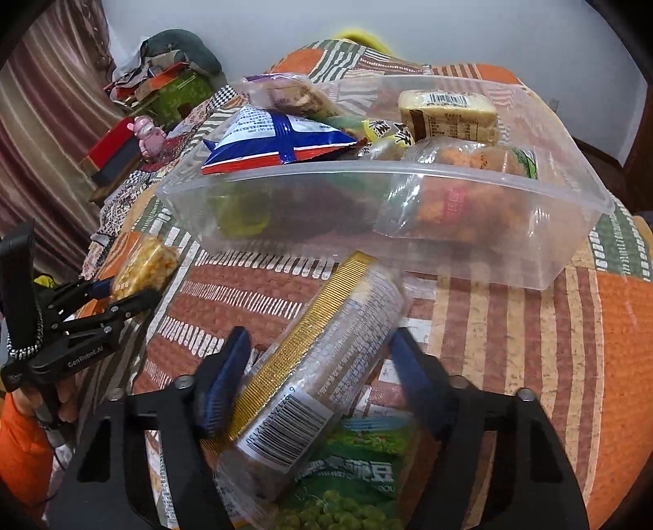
The distance between the lens and point x=344, y=344 is 8.7 centimetres.
Depth comparison of point x=419, y=297 and point x=327, y=391: the farther is point x=419, y=297.
The depth of point x=191, y=467 is 4.0 centimetres.
The camera sees point x=500, y=284 at a depth of 11.4 centimetres.
Along the camera's viewing axis, point x=150, y=312 is 19.2 centimetres out.
